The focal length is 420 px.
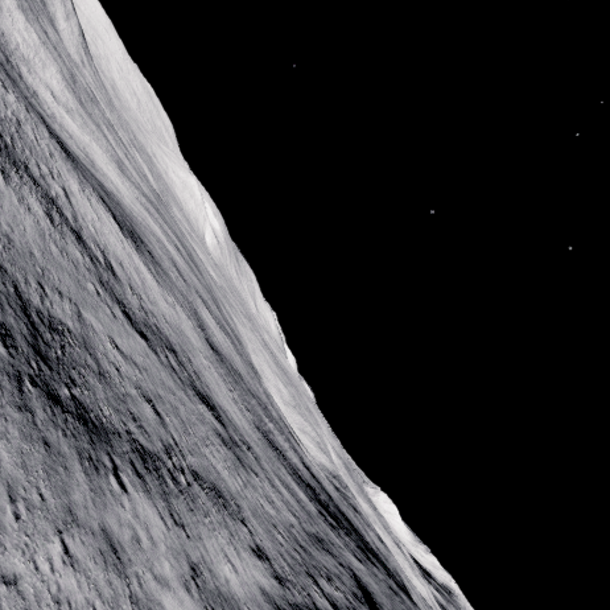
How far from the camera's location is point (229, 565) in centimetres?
1853

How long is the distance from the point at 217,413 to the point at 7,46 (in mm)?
82153

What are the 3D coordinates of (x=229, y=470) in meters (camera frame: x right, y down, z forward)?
(-4.89, 10.18, 27.34)

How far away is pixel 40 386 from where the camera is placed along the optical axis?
1350 centimetres

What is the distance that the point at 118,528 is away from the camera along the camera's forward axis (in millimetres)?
12937

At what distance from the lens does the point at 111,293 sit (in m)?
27.5

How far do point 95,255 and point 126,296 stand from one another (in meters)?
3.62

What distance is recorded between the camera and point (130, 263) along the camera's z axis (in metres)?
38.2

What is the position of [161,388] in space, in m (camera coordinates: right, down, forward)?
(-8.50, 4.79, 24.93)

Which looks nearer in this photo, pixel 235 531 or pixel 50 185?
pixel 235 531

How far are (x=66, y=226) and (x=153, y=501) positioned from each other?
19285 millimetres

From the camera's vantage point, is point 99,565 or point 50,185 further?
point 50,185

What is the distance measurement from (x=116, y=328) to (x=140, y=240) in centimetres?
3198

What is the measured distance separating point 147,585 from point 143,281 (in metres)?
30.3

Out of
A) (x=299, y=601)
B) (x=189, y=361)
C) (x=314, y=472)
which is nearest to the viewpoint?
(x=299, y=601)

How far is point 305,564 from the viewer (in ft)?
94.3

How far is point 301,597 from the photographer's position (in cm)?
2395

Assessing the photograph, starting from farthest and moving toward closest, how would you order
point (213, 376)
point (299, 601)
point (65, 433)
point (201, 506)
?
point (213, 376) → point (299, 601) → point (201, 506) → point (65, 433)

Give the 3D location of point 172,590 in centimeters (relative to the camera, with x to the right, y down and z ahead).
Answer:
(-413, 862, 1364)

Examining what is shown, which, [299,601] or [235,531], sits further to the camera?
[299,601]

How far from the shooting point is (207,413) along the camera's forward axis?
1249 inches

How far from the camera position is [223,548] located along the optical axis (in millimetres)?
19095

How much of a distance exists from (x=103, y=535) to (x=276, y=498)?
23984mm
